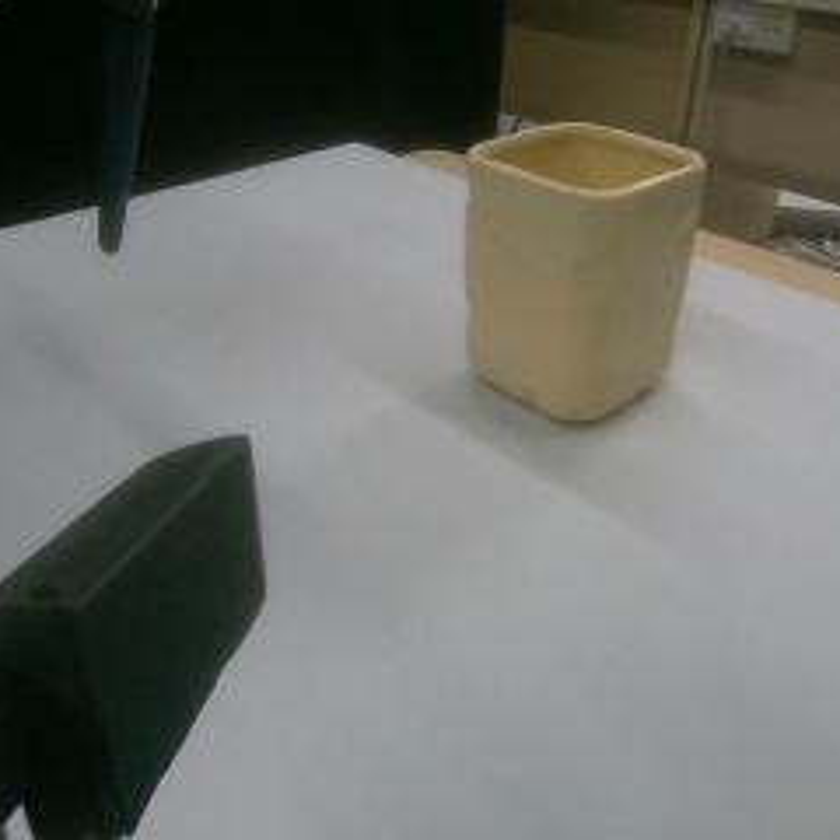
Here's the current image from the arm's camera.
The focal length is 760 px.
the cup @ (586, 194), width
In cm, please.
9.7 centimetres

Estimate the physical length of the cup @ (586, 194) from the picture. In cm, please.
13.8 centimetres

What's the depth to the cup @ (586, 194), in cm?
28.3 centimetres

